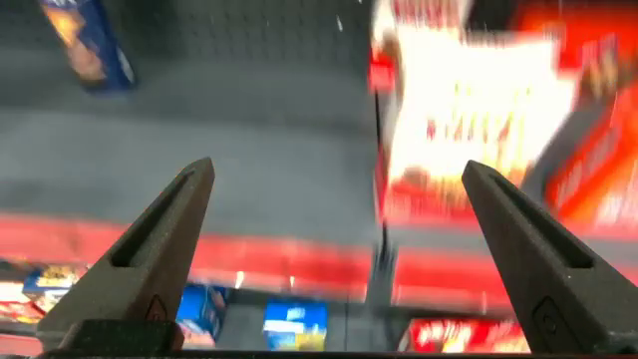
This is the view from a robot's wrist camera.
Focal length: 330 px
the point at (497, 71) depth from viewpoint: 196 mm
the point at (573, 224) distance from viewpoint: 274 mm
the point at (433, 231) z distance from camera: 276 mm
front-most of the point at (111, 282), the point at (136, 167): the point at (111, 282)
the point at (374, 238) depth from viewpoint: 272 mm
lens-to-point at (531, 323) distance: 84 mm
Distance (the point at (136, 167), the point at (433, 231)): 291 mm
